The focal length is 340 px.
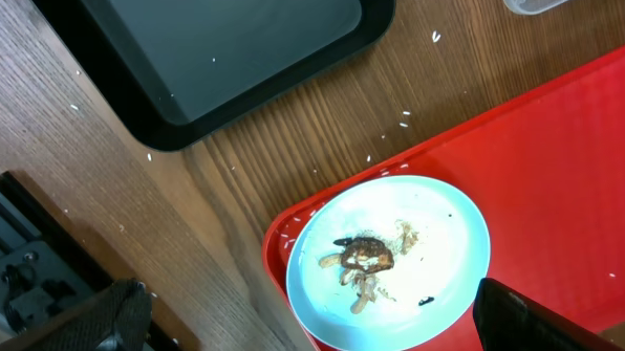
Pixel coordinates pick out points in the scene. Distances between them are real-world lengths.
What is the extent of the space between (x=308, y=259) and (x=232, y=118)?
142 millimetres

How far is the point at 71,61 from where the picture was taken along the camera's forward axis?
234mm

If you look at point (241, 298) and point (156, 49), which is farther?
point (241, 298)

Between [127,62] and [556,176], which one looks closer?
[127,62]

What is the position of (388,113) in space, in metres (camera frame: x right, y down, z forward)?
(0.061, -0.050, 0.274)

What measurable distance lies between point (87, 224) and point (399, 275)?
27.1 cm

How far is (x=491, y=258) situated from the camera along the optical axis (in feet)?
1.098

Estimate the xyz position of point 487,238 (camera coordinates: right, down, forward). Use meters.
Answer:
(0.153, 0.055, 0.297)

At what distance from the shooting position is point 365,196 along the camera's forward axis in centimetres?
28.7

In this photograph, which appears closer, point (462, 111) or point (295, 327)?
point (462, 111)

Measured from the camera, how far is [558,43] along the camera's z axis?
0.894 feet

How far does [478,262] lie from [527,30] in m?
0.200

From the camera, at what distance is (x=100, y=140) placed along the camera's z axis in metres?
0.255

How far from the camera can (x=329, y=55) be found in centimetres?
24.1

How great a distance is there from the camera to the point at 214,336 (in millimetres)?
330

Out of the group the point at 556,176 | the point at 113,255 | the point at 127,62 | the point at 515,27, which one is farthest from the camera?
the point at 556,176

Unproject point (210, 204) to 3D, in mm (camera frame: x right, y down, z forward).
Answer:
(-85, 24, 283)

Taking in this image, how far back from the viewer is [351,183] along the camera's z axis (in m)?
0.289

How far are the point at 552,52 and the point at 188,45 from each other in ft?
0.934

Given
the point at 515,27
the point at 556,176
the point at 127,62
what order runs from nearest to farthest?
the point at 127,62 → the point at 515,27 → the point at 556,176

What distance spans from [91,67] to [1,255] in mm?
167

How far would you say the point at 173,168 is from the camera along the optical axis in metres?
0.268

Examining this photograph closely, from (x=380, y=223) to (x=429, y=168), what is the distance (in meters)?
0.064
